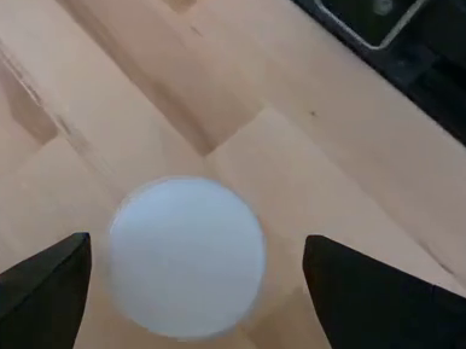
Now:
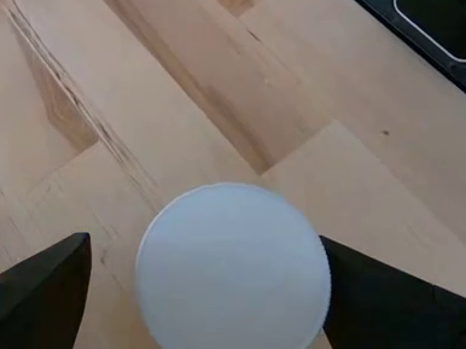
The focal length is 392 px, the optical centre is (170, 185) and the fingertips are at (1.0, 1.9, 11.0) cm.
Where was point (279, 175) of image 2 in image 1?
[221, 156]
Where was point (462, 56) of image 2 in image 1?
[375, 44]
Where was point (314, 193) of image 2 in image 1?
[252, 171]
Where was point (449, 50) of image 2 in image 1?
[365, 39]
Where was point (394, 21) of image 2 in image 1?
[319, 13]
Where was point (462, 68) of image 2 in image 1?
[378, 54]
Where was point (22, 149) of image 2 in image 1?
out of view
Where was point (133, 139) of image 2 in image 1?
[91, 131]
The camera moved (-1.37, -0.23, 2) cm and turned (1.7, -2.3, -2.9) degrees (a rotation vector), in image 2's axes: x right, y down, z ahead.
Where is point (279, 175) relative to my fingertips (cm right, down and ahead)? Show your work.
In image 1: (221, 156)
Lens distortion: small
Corrected for the turn = (221, 156) rotated by (-1.7, 2.3, 2.9) degrees = (238, 171)
Disparity in x = 238 - 279 = -41 px
Pixels from centre = 238 - 170 = 68 px
Depth = (focal length · move right - pixels from centre · move ahead) / disparity = (392 · (-1.37) - 68 · 2) / (-41) = (-537.04 - 136) / (-41) = -673.04 / (-41) = 16.4 cm
Right of the camera = (x - centre x) · depth / focal length = (279 - 170) · 16.4 / 392 = 4.6 cm
Down from the camera = (y - centre y) · depth / focal length = (175 - 185) · 16.4 / 392 = -0.4 cm
Offset = (right, down, depth) - fingertips = (4.6, -0.4, 16.4) - (1.0, 1.9, 11.0) = (3.6, -2.3, 5.4) cm
Between the fingers? no
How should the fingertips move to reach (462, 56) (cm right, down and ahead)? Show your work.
In image 1: (375, 44)
Lens distortion: small
Corrected for the turn = (375, 44) rotated by (-1.7, 2.3, 2.9) degrees = (400, 65)
Disparity in x = 400 - 462 = -62 px
Pixels from centre = 400 - 170 = 230 px
Depth = (focal length · move right - pixels from centre · move ahead) / disparity = (392 · (-1.37) - 230 · 2) / (-62) = (-537.04 - 460) / (-62) = -997.04 / (-62) = 16.1 cm
Right of the camera ≈ 12.2 cm
Down from the camera ≈ -5.4 cm
Offset = (right, down, depth) - fingertips = (12.2, -5.4, 16.1) - (1.0, 1.9, 11.0) = (11.2, -7.3, 5.1) cm
Between the fingers? no
